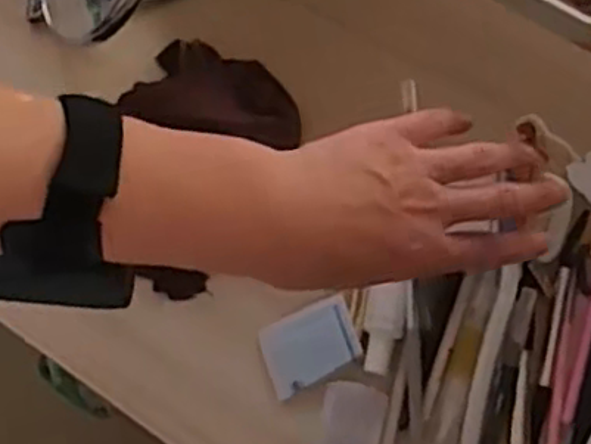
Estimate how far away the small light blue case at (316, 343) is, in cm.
52.4
